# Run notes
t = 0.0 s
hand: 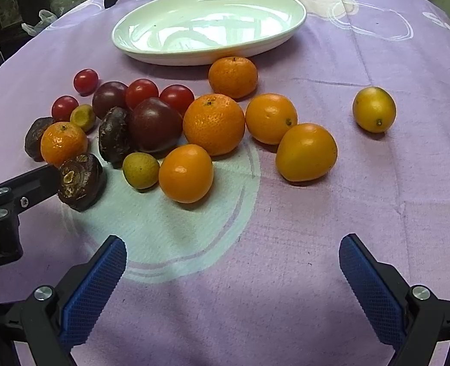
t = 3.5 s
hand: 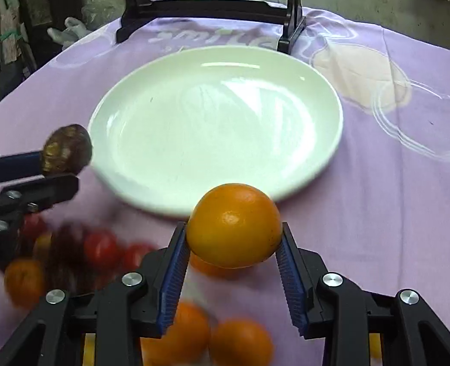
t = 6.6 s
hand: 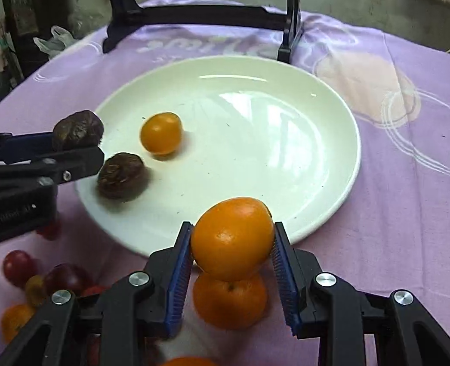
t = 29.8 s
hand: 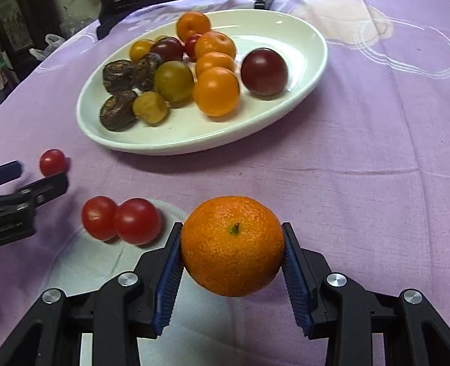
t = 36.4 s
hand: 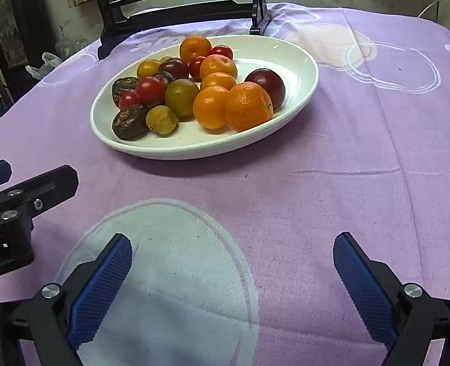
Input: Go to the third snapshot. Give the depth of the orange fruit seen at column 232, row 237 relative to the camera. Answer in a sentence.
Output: Measured from the camera, the orange fruit seen at column 232, row 237 is 0.101 m away.
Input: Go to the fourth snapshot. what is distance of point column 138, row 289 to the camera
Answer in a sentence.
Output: The estimated depth of point column 138, row 289 from the camera is 0.075 m.
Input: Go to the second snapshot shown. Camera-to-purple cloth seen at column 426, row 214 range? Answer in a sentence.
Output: Along the camera's viewing axis, the purple cloth seen at column 426, row 214 is 0.186 m out.
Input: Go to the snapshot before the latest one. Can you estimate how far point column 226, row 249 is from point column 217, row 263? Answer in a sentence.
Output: Measured in 3D, the distance from point column 217, row 263 to point column 226, row 249 is 0.007 m.
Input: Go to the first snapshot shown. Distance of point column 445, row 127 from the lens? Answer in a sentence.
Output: Relative to the camera, point column 445, row 127 sits at a depth of 0.189 m.
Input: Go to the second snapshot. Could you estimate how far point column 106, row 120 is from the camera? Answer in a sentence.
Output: The camera depth at point column 106, row 120 is 0.263 m.
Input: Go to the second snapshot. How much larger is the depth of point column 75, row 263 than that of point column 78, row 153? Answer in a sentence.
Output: Point column 75, row 263 sits deeper in the scene than point column 78, row 153, by 0.023 m.
